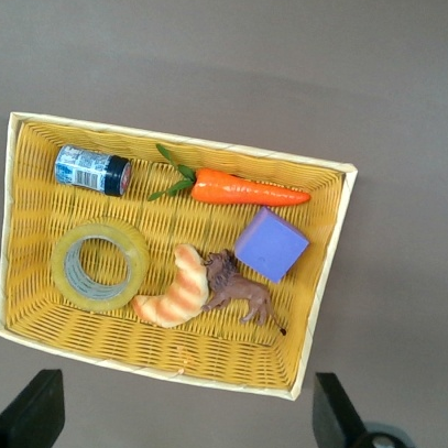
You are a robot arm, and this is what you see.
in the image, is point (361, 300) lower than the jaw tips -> no
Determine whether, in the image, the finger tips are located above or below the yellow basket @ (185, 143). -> below
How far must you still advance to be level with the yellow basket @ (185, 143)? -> 31.7 cm
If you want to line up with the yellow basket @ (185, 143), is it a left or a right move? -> left
